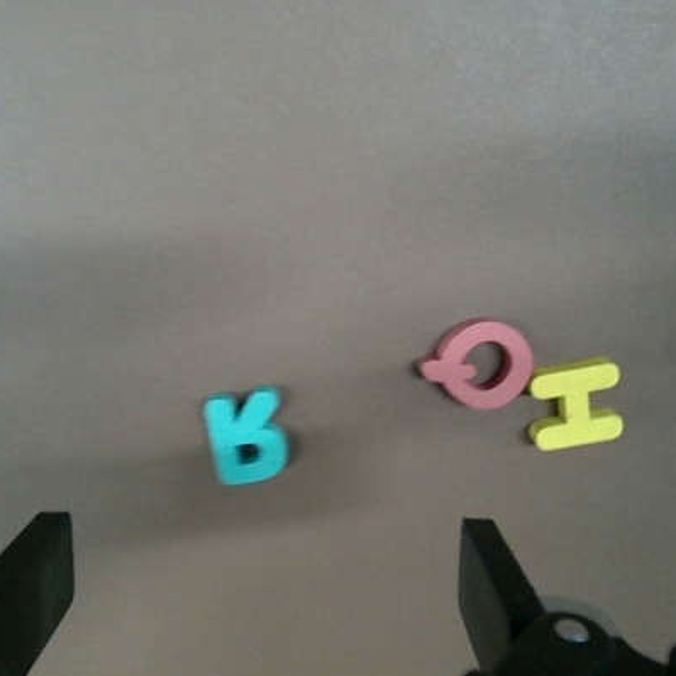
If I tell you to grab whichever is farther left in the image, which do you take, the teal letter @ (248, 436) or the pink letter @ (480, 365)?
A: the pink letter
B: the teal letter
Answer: B
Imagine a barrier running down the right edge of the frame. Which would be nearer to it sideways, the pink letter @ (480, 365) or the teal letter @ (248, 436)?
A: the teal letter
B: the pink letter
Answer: B
